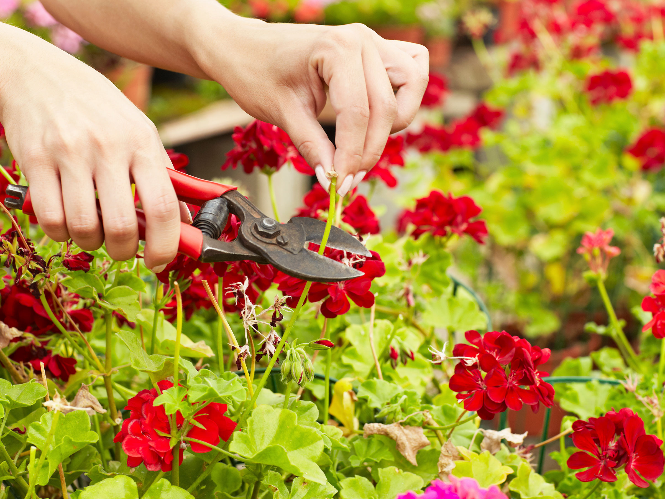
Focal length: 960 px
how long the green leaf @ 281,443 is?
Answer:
4.7 cm or so.
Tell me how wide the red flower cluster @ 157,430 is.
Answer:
Around 6.2 cm, I'd say.
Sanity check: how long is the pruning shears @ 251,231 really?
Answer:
I'd guess 19.9 cm.
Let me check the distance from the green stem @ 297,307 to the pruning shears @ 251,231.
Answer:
Somewhere around 5.3 cm.
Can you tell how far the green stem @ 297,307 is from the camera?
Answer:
The depth is 50.4 cm.
